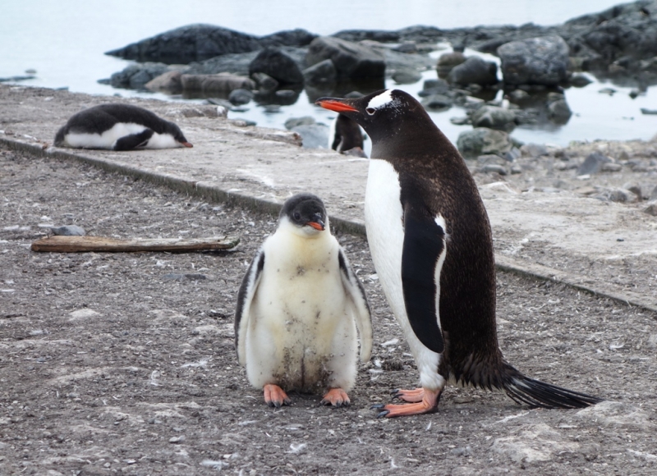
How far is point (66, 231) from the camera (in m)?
5.570
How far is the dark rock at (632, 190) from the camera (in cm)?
907.8
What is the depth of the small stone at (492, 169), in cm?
1133.6
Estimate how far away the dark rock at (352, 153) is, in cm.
983.6
